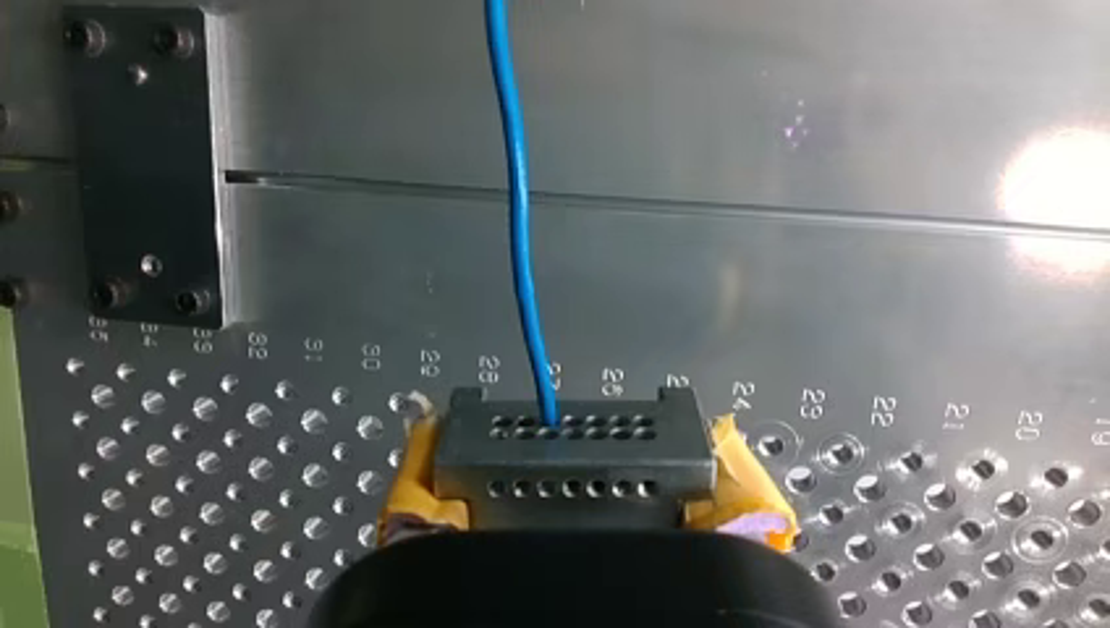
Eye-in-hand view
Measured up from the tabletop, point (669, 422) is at 11.6 cm.
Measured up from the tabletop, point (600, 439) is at 12.2 cm.
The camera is 23.3 cm above the tabletop.
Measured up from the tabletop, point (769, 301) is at 0.0 cm.
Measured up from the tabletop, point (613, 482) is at 12.7 cm.
